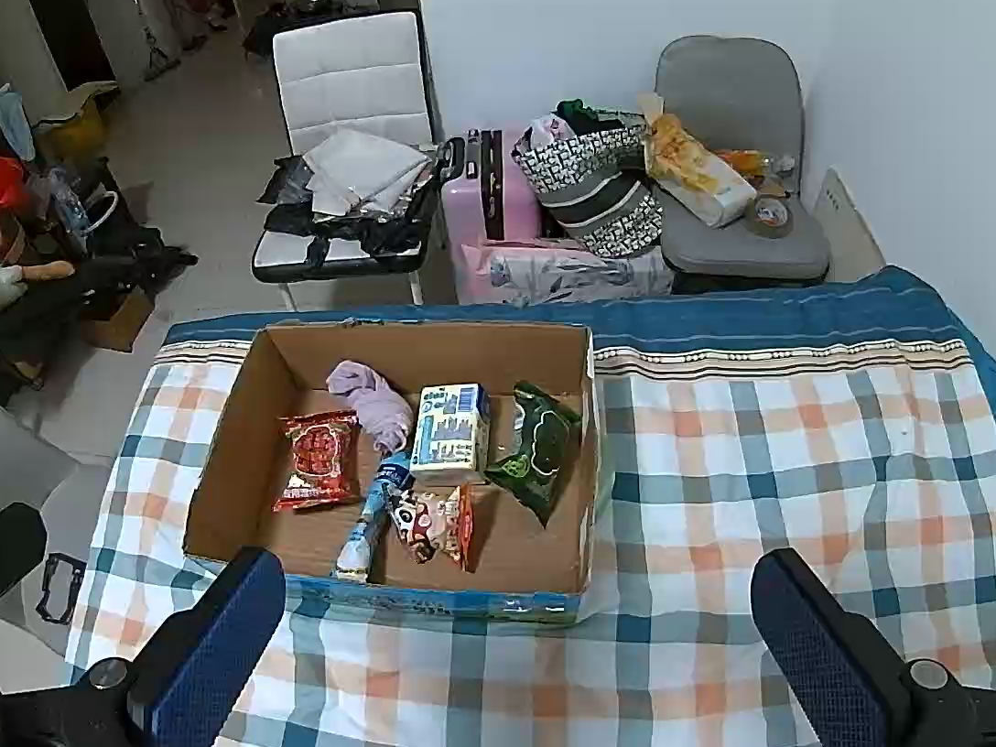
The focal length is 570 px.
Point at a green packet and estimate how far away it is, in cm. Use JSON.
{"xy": [535, 451], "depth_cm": 49.3}
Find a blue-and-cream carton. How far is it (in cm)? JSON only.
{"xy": [449, 442], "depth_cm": 51.8}
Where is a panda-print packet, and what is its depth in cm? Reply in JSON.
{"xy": [436, 520], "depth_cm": 47.0}
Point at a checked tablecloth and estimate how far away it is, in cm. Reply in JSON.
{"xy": [704, 502], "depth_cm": 52.0}
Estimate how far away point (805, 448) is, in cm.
53.4
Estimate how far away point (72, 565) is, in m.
0.792
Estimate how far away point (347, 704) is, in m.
0.421
